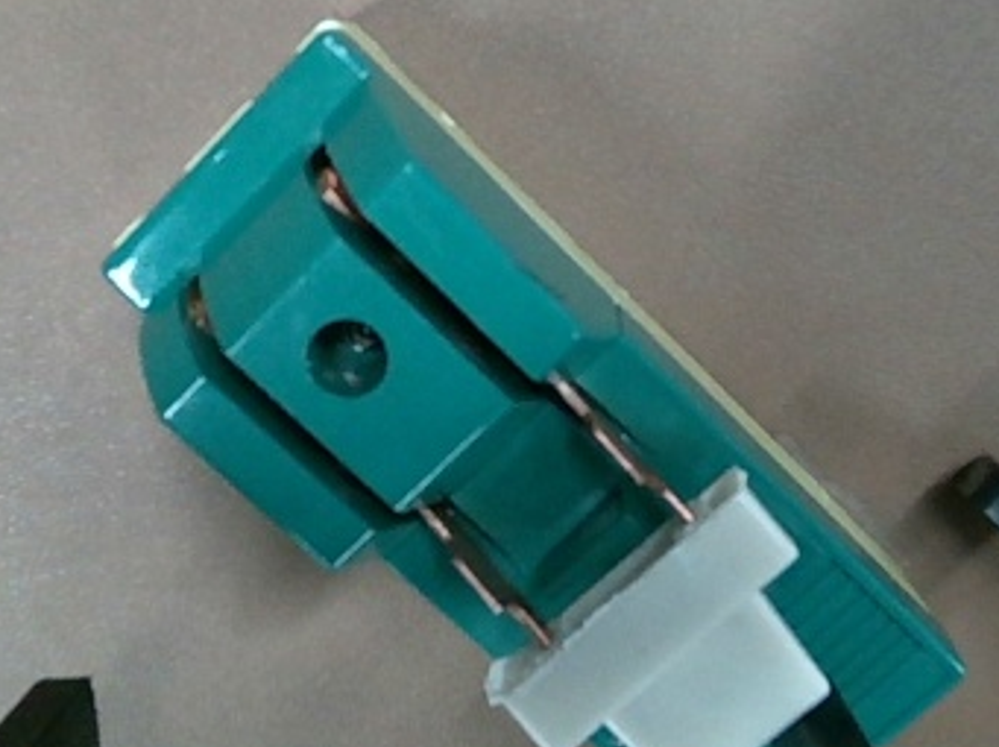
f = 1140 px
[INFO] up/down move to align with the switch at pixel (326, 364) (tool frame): 0.05 meters up
